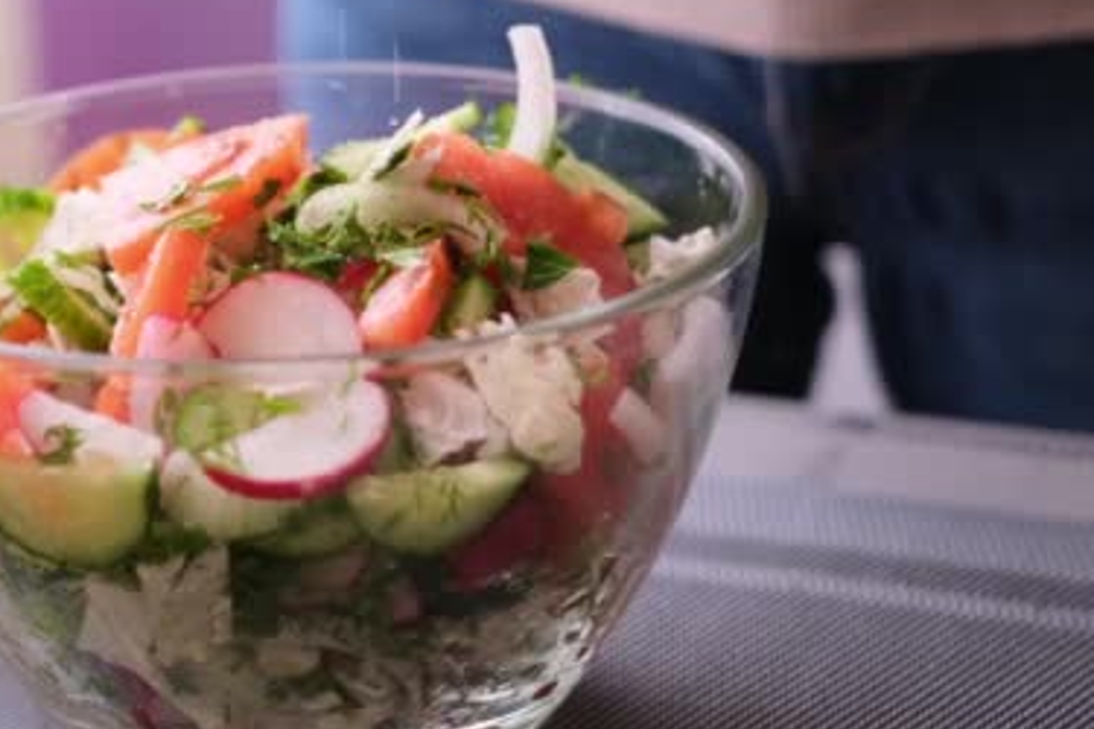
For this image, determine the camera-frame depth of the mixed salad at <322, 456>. ~75.8cm
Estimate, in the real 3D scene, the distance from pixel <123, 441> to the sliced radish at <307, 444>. ~3.9cm
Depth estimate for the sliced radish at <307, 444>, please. ~75.8cm
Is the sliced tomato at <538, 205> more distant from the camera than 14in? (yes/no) yes
